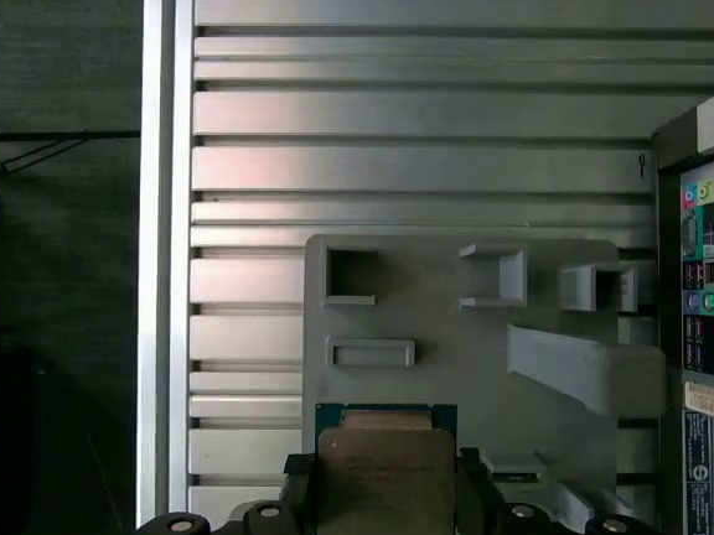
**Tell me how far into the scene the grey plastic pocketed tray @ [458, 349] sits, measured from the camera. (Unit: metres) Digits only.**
0.34

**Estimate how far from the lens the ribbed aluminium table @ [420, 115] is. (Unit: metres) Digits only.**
0.35

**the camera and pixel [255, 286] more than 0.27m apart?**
yes

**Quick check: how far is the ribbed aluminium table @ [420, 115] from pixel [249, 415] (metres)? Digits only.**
0.24

